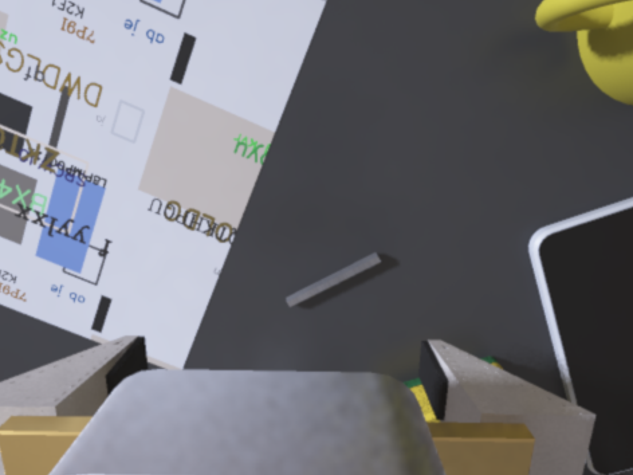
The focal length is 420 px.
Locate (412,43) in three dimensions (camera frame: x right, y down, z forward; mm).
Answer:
(45, -91, 197)

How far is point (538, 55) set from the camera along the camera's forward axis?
197mm

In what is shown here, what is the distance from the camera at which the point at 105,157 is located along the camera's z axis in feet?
0.704

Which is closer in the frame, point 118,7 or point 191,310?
point 118,7

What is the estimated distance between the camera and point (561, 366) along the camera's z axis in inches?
9.10

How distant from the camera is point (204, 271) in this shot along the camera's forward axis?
0.228m

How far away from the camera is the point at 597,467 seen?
0.243 m

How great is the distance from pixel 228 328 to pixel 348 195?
0.331ft

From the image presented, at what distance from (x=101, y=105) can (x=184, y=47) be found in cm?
5.1

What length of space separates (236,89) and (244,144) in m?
0.026

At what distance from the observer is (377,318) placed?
23.3 centimetres

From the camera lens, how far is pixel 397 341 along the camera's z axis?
236 millimetres

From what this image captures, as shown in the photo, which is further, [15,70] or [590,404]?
[590,404]

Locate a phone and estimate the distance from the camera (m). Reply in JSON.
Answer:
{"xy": [606, 324], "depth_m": 0.220}

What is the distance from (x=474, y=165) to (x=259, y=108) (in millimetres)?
111

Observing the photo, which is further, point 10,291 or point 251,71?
point 10,291

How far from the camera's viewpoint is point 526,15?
19.3 centimetres

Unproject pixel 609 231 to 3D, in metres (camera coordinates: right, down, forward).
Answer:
(0.146, -0.003, 0.208)
